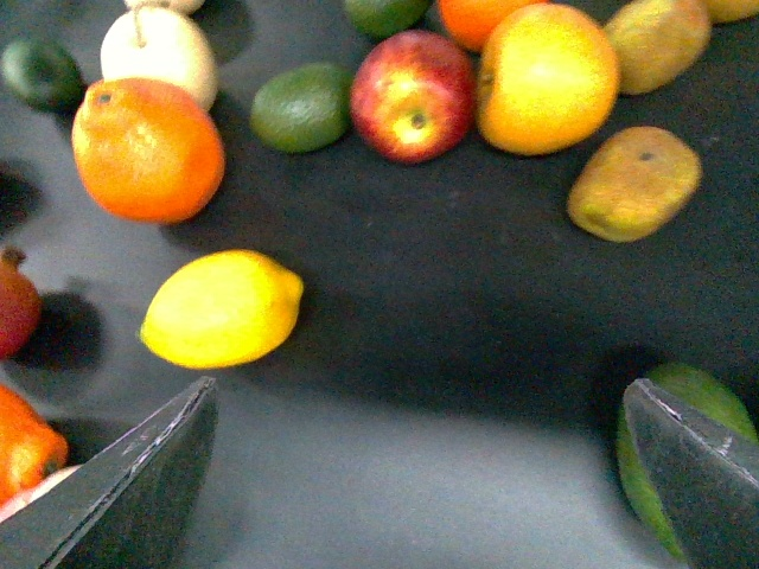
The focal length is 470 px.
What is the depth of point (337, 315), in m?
0.311
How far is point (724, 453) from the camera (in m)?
0.075
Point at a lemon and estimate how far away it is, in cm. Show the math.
Pixel: (228, 307)
Edges: (165, 282), (283, 341)
Apparent span = sqrt((283 - 165)^2 + (341 - 282)^2) = 132 px
Actual span ≈ 7.7 cm
Distance = focal length * actual span / apparent span = 470 * 7.7 / 132 = 27.4 cm
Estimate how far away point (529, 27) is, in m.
0.271
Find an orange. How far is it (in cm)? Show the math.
Pixel: (148, 148)
Edges: (148, 78), (148, 221)
Apparent span = 221 - 78 = 143 px
Actual span ≈ 9.3 cm
Distance = focal length * actual span / apparent span = 470 * 9.3 / 143 = 30.6 cm
